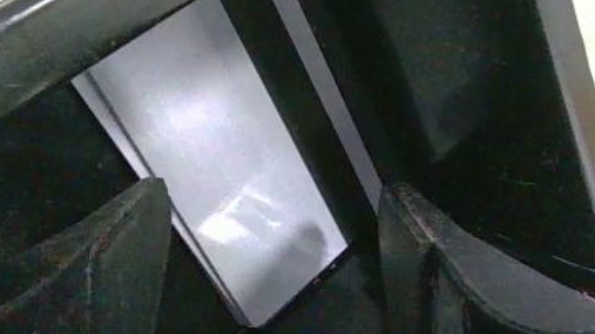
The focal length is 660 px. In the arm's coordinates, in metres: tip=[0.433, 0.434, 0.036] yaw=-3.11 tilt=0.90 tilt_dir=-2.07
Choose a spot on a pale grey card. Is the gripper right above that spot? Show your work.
Pale grey card: pixel (203, 152)
Going straight down, the gripper lands at: (245, 171)
Offset right in the picture ≈ -0.011 m
Offset up in the picture ≈ 0.006 m
Picture right, in the arm's axes = (cos(yaw), sin(yaw)) = (cos(-3.11), sin(-3.11)) = (-1.000, -0.032)
Picture up, in the arm's axes = (-sin(yaw), cos(yaw)) = (0.032, -1.000)
Move = offset right * picture right + offset up * picture up = -0.011 * (-1.000, -0.032) + 0.006 * (0.032, -1.000) = (0.011, -0.006) m
Goal = tip + move = (0.433, 0.434) + (0.011, -0.006) = (0.444, 0.428) m
Distance to move = sqrt(0.011^2 + (-0.006)^2) = 0.013 m
Lined up (within 0.02 m)? 0.013 < 0.02, so yes
